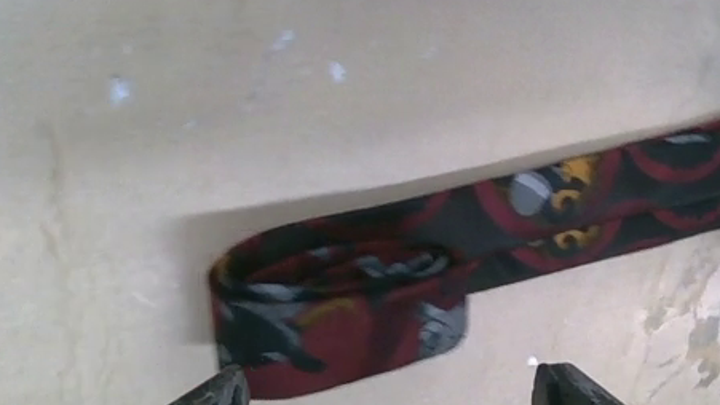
(1) would 4 centimetres of forward travel leave the gripper short of the fabric at (342, 289)
Return a boolean.
Solution: true
(2) Should the end effector go left or right so it's aligned with the fabric at (342, 289)?
Solution: left
